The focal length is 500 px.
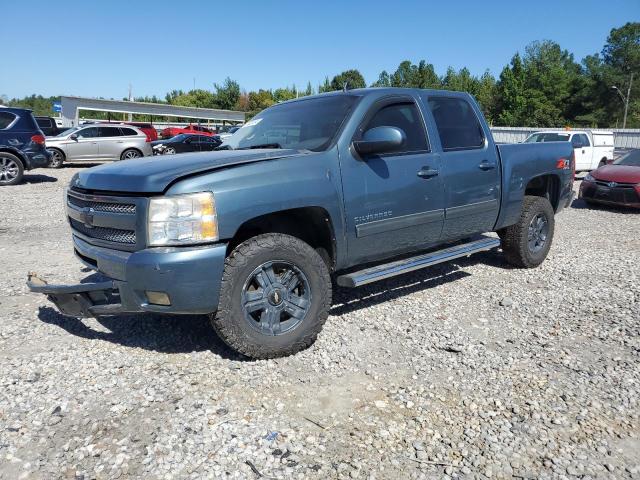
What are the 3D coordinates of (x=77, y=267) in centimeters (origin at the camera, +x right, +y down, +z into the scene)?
(-275, 31, 567)

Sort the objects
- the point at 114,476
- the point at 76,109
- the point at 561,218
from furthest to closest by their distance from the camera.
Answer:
the point at 76,109, the point at 561,218, the point at 114,476

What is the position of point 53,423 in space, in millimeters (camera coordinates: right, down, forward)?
(-1475, 1016, 2764)

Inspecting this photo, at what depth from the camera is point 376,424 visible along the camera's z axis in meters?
2.80

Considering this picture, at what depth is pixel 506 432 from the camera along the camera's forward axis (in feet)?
8.93

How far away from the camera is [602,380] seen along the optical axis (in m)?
3.31

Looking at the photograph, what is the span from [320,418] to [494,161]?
3344mm

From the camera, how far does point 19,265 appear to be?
19.2 feet

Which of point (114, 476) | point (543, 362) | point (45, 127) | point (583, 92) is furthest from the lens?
point (583, 92)

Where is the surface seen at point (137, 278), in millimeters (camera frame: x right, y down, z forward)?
(-1121, 237, 3068)

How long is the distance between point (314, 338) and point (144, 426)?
1.33 meters

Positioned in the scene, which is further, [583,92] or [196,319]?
[583,92]

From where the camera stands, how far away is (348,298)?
4.84 m

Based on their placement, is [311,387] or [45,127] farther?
[45,127]

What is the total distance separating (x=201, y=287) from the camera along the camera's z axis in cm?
309

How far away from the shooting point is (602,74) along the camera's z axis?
71.1m

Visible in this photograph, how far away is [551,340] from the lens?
3949mm

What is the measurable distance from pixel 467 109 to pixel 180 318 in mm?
3462

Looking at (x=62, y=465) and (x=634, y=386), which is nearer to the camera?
(x=62, y=465)

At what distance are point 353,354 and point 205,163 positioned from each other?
5.64 ft

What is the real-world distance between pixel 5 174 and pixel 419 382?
42.7 ft

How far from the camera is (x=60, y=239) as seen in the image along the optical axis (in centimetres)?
723

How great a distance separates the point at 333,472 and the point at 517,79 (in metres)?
80.8
